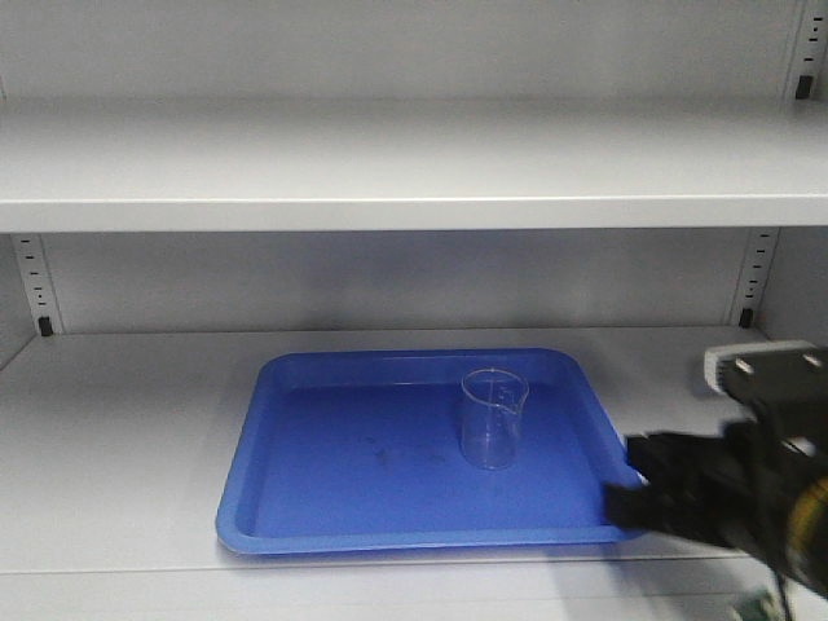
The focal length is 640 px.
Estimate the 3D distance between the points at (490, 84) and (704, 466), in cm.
47.4
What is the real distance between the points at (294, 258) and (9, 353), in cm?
33.4
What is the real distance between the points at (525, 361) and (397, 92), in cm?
32.1
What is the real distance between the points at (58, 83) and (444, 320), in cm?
50.1
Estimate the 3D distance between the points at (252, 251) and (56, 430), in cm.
28.0
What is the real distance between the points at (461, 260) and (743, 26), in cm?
38.7
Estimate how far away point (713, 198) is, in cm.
36.9
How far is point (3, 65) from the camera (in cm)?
65.2
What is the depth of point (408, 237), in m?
0.76
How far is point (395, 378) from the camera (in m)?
0.68
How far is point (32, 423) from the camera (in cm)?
62.1
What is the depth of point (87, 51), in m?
0.66
